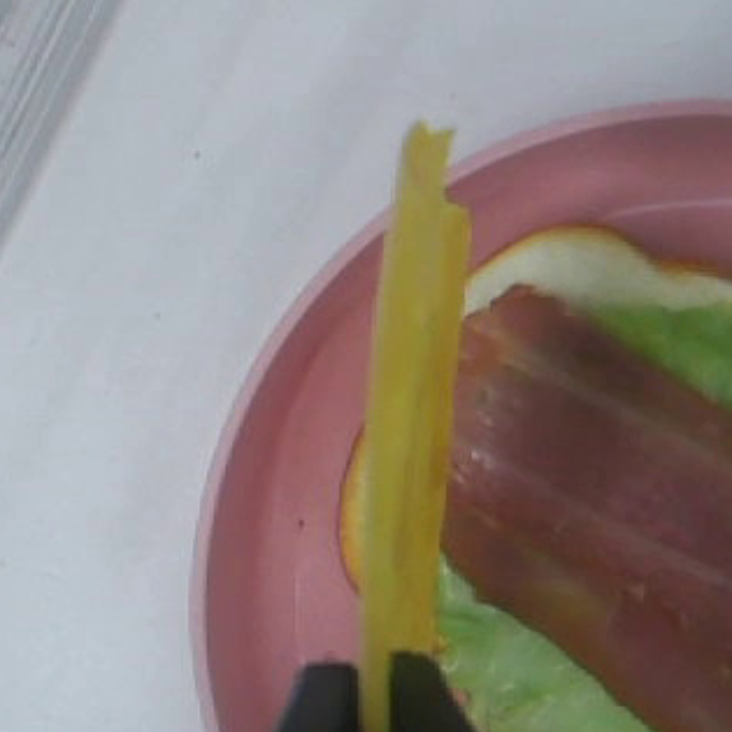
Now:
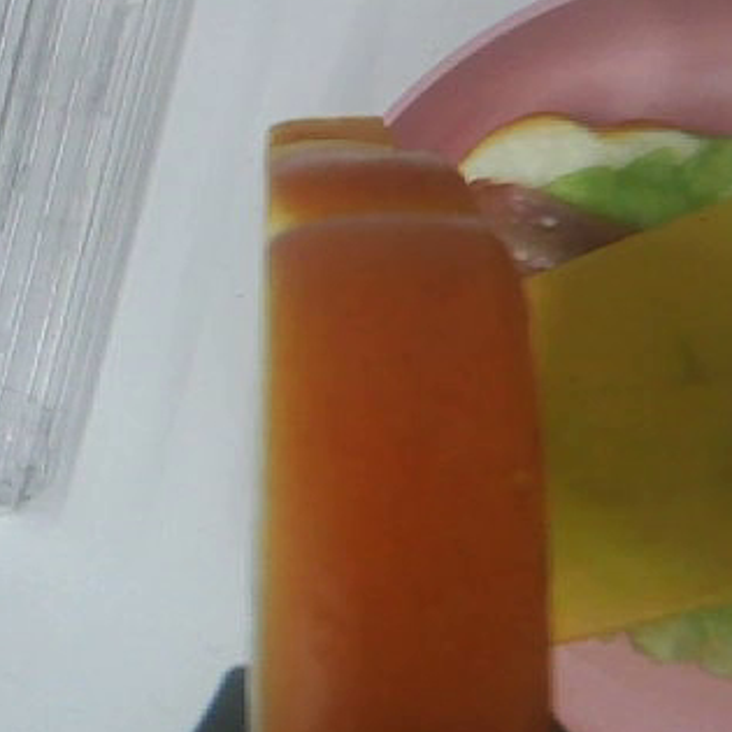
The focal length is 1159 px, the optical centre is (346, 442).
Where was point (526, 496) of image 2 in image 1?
moved
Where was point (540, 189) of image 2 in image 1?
[585, 307]
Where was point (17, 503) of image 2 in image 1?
out of view
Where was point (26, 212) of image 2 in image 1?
out of view
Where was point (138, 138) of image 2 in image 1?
[46, 78]
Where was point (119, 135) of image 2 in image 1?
[20, 67]
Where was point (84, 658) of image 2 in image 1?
out of view
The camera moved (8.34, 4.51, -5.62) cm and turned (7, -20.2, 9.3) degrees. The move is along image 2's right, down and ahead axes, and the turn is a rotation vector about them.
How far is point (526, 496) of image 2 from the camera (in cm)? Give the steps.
In image 1: it moved, so can't triangulate
Estimated depth: about 7.5 cm
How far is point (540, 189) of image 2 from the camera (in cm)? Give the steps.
In image 1: (585, 307)
Lens distortion: small
Corrected for the turn = (585, 307) rotated by (-7, 20.2, -9.3) degrees = (1041, 362)
Shift in x = 1041 - 540 = 501 px
Pixels from centre = 1041 - 346 = 695 px
Depth = (focal length * move right - pixels from centre * move ahead) / shift = (1159 * 8.34 - 695 * (-5.62)) / 501 = (9666.06 - (-3905.9)) / 501 = 13571.96 / 501 = 27.1 cm
